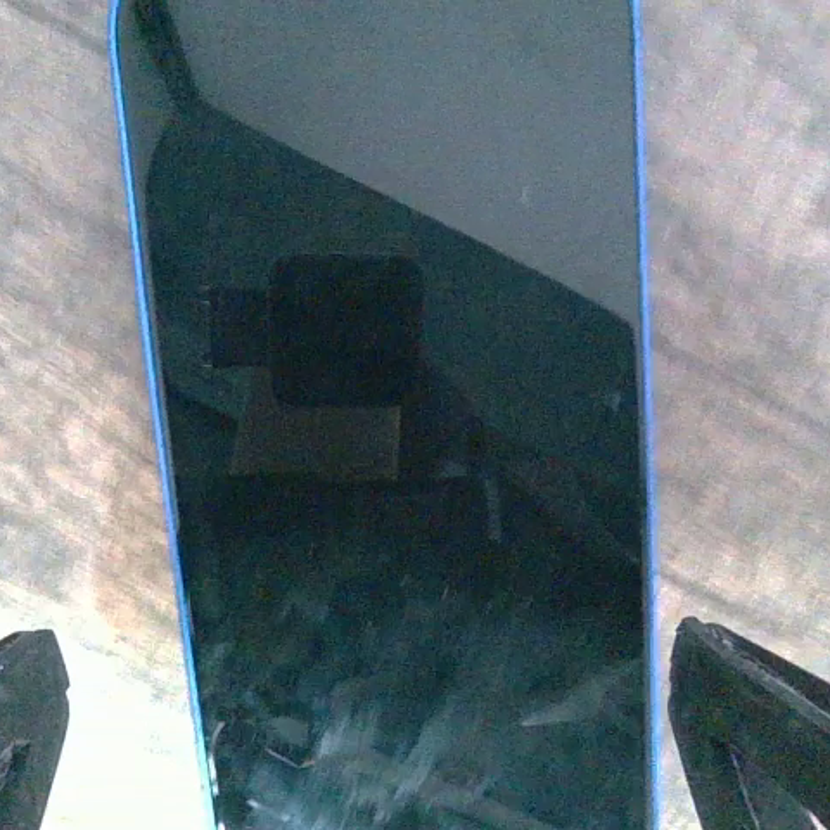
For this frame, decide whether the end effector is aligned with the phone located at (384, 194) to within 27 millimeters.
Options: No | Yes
No
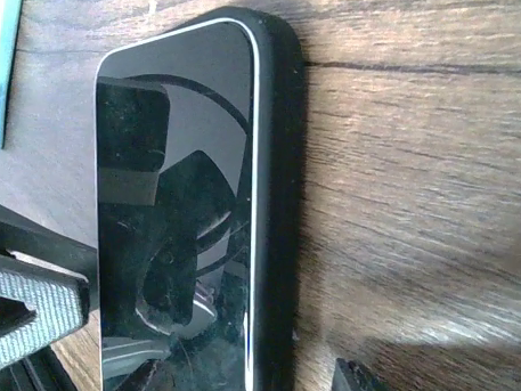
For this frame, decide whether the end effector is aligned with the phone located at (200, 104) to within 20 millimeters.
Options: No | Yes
No
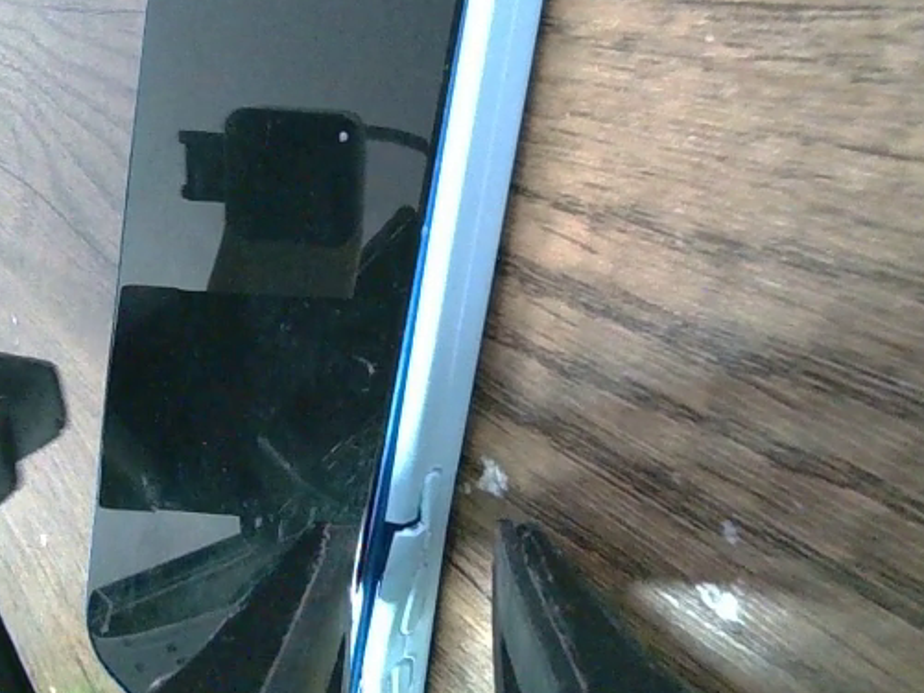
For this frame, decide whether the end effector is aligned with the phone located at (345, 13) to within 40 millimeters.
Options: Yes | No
No
